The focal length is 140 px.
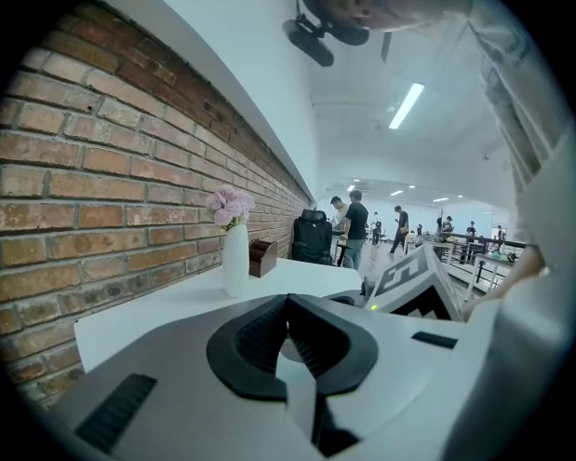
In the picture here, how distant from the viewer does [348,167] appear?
115.91 inches

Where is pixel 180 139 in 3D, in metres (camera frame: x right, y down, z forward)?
(-0.323, -0.276, 0.314)

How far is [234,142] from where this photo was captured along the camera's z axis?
55.9cm

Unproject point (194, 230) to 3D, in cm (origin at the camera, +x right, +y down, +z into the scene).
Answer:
(-31.9, 0.1, 42.7)

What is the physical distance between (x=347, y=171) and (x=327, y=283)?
319.2 cm

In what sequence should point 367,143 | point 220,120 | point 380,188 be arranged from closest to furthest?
point 220,120
point 367,143
point 380,188

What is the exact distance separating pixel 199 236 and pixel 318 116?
9.670 feet

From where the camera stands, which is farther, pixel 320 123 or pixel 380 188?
pixel 380 188

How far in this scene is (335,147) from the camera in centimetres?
287.4

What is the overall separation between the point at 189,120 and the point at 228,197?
12.35 inches

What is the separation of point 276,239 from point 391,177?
3.206 meters

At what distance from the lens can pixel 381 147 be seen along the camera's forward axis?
8.418 feet

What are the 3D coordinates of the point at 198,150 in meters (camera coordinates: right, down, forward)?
(-0.304, -0.273, 0.389)

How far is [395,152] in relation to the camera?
2495 mm

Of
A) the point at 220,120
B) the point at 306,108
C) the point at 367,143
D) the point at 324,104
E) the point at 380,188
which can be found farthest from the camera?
the point at 380,188

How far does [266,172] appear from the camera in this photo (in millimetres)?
915

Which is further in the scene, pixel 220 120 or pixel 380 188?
pixel 380 188

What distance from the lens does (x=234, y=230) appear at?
1.113ft

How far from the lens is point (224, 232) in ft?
1.915

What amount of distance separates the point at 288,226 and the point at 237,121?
3.990 ft

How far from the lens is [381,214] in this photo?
13.133ft

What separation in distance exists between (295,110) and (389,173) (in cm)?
293.8

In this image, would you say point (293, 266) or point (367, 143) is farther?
point (367, 143)
